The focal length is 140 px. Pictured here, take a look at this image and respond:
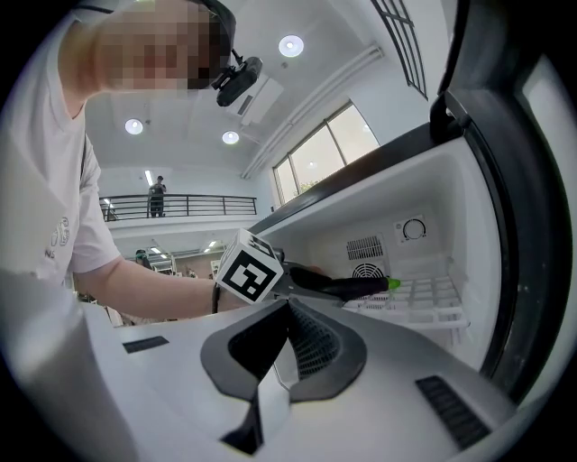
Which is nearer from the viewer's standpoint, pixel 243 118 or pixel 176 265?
pixel 243 118

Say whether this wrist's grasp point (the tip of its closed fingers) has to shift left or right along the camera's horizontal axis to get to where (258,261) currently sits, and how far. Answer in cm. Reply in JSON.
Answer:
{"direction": "left", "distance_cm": 2.9}

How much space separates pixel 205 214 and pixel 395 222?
456.4 centimetres

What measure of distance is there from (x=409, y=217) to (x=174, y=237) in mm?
4976

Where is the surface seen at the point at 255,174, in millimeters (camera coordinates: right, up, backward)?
(-1294, 2207, -4981)

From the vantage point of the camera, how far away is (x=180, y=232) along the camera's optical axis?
10.737 ft

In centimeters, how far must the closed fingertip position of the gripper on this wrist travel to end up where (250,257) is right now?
6.6

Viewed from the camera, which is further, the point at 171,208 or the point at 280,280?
the point at 171,208

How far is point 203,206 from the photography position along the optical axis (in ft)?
12.49

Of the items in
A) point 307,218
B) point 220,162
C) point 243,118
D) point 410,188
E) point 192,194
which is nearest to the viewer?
point 410,188

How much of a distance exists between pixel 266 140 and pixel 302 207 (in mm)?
4699

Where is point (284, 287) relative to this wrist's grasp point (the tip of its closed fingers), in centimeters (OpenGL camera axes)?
(0.1, -2.5, -7.5)

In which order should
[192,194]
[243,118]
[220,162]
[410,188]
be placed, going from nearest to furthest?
[410,188] < [243,118] < [192,194] < [220,162]

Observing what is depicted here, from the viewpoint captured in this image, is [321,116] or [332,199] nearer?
[332,199]

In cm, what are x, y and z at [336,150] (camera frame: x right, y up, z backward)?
(121.8, 206.8, -306.5)

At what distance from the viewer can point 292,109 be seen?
3038mm

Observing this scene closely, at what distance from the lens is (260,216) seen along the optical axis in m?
4.94

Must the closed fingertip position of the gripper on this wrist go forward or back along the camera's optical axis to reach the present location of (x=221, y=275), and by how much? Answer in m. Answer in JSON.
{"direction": "forward", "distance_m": 0.049}

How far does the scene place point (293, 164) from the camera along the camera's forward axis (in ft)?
13.55

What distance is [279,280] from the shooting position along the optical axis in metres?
0.19

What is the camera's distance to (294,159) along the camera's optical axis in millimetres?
4090

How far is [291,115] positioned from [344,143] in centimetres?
162.1

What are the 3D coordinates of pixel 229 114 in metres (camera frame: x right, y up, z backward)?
(-1.706, 3.367, -3.005)

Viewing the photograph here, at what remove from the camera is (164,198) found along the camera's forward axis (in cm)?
310.5

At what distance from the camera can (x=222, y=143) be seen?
3.82 metres

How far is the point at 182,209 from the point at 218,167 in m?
1.99

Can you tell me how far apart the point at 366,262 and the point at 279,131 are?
4342 mm
